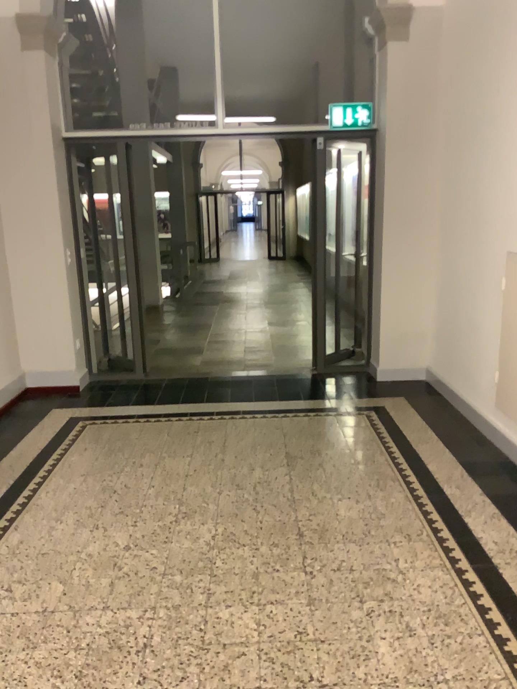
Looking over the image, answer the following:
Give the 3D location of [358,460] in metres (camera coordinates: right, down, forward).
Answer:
(0.62, 0.76, 3.48)

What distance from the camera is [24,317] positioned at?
4875 mm

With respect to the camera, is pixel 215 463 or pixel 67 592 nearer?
pixel 67 592

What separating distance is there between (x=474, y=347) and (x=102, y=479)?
8.42 ft

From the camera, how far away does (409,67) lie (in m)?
4.49

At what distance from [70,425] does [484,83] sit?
366 centimetres

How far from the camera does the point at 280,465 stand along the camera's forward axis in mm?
3428

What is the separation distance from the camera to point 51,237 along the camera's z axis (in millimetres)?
4766

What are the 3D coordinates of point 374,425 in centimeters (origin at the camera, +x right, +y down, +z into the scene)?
(83, 63, 402)

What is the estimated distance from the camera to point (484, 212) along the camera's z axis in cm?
367

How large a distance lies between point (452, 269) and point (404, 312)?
0.70m

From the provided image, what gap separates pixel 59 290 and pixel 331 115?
9.14ft

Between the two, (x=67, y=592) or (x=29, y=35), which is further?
(x=29, y=35)

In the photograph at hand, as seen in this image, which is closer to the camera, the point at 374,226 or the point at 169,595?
the point at 169,595

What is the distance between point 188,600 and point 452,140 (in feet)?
12.2

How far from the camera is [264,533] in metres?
2.70

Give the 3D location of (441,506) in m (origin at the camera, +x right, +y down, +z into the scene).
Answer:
(0.94, 0.87, 2.90)

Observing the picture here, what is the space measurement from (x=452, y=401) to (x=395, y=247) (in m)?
1.36

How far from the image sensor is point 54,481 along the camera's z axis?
10.8 ft

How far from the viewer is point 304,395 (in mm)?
4582

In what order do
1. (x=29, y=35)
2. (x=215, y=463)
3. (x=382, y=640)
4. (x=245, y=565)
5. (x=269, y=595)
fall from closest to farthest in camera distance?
1. (x=382, y=640)
2. (x=269, y=595)
3. (x=245, y=565)
4. (x=215, y=463)
5. (x=29, y=35)

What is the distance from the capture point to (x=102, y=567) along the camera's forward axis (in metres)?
2.46

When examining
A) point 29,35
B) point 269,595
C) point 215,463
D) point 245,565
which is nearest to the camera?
point 269,595
